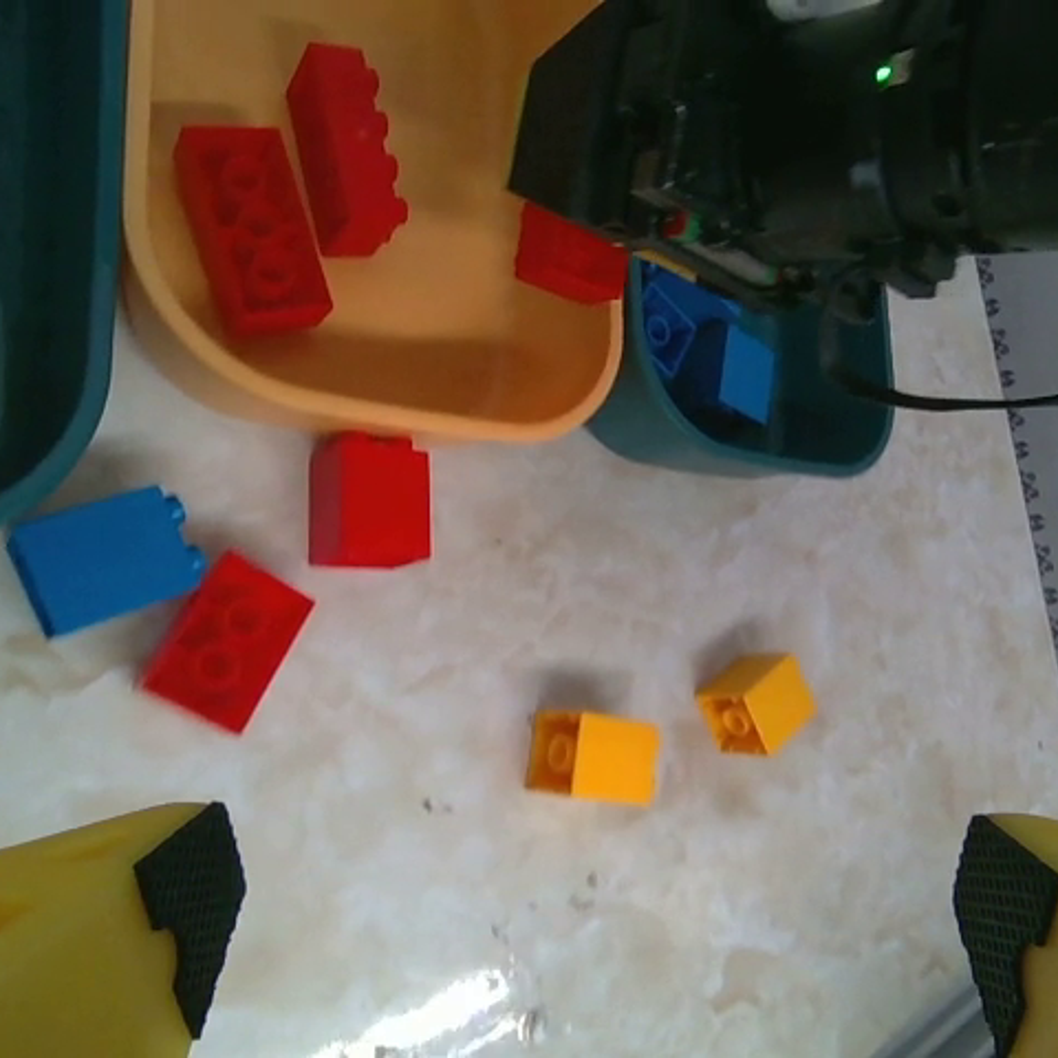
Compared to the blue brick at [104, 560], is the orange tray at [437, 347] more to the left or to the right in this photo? right
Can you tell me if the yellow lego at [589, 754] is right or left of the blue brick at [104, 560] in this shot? right
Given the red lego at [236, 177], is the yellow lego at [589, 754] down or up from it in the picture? down
